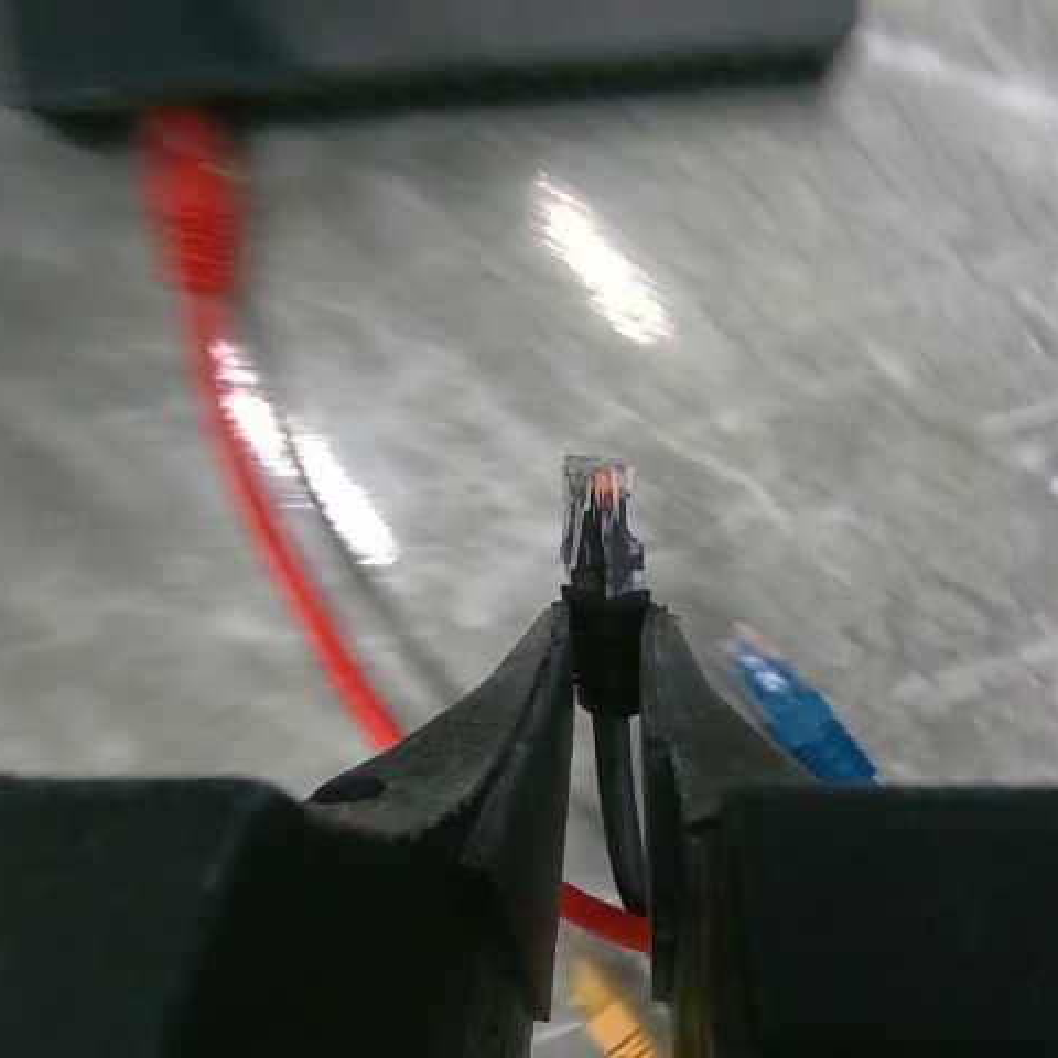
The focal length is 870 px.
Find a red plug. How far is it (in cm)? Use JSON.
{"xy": [192, 186], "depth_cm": 16.4}
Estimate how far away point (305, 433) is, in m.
0.184
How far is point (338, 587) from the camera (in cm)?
18.7
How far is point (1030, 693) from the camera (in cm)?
19.9
